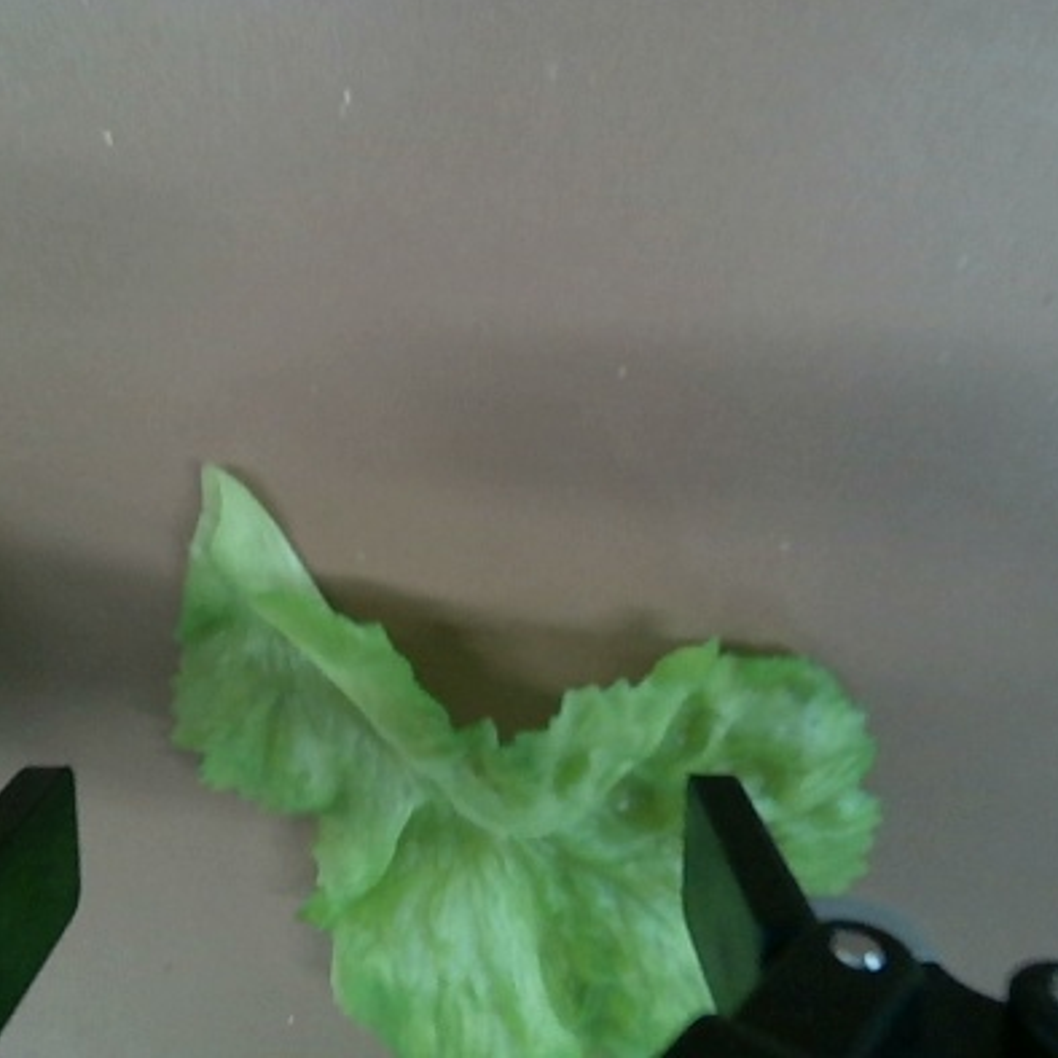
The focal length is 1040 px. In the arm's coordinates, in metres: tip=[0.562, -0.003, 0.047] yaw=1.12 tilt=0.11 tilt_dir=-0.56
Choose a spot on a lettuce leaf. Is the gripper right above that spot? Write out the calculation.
Lettuce leaf: pixel (495, 898)
Spot straight below the gripper: (400, 691)
Offset right in the picture ≈ 0.018 m
Offset up in the picture ≈ -0.050 m
Picture right, in the arm's axes = (cos(yaw), sin(yaw)) = (cos(1.12), sin(1.12)) = (0.436, 0.900)
Picture up, in the arm's axes = (-sin(yaw), cos(yaw)) = (-0.900, 0.436)
Move = offset right × picture right + offset up × picture up = 0.018 × (0.436, 0.900) + (-0.050) × (-0.900, 0.436) = (0.053, -0.006) m
New position = tip + move = (0.562, -0.003) + (0.053, -0.006) = (0.615, -0.009) m
Distance to move = √(0.053² + (-0.006)²) = 0.053 m
Lined up (within 0.02 m)? 0.053 ≥ 0.02, so no
